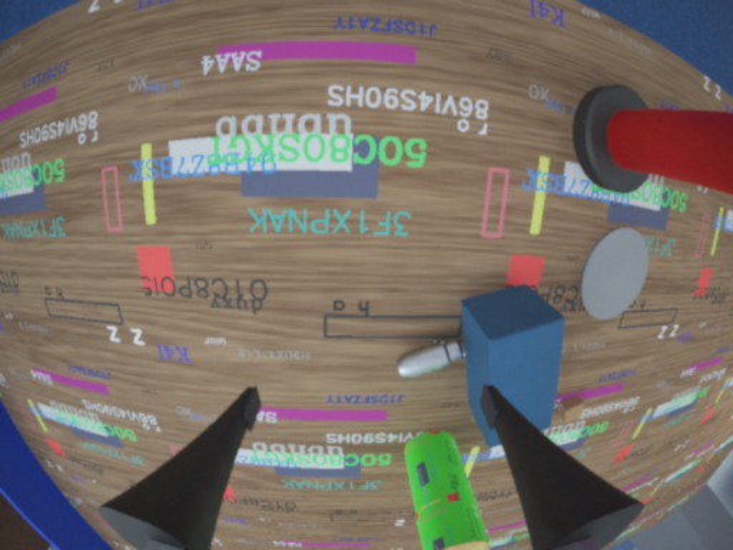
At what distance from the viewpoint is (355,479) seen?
334 millimetres

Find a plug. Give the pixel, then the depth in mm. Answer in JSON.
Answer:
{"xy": [428, 358], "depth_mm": 255}

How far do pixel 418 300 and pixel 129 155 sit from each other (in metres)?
0.25

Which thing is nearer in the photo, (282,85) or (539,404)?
(282,85)

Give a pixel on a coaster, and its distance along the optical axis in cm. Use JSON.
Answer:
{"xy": [613, 272], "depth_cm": 25.8}

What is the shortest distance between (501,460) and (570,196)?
30.4cm

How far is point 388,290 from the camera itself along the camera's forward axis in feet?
0.83

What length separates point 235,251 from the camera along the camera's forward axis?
0.23 metres

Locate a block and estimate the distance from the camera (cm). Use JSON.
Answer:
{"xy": [513, 353], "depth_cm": 20.7}

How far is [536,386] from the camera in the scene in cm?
22.0

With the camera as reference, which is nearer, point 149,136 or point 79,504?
point 149,136

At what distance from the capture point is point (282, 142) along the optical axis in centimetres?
21.1

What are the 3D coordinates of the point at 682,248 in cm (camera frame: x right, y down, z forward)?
(34.7, -2.9, 25.9)

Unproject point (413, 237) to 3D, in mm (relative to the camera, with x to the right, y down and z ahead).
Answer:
(33, -27, 240)

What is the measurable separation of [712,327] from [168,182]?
674mm

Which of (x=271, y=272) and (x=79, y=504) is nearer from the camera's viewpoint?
(x=271, y=272)

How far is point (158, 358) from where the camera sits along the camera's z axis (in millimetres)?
265

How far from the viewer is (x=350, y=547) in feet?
1.33

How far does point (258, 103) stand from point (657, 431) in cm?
70.1

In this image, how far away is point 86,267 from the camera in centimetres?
23.0

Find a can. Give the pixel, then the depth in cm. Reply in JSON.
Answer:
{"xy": [443, 494], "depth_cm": 23.5}
